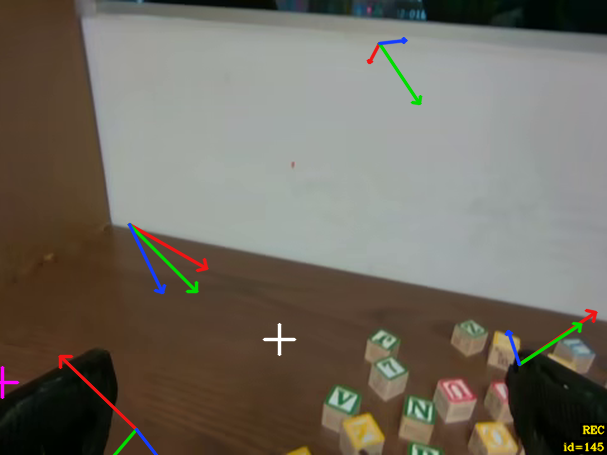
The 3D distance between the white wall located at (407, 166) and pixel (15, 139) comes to 55 cm.
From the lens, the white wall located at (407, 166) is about 59 cm away.
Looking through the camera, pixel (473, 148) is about 56 cm away.
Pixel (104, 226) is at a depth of 76 cm.
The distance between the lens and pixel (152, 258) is 68 cm.
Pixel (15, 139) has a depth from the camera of 57 cm.
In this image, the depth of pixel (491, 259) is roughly 61 cm.
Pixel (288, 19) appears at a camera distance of 56 cm.
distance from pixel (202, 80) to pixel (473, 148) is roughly 41 cm
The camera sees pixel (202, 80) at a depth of 62 cm.
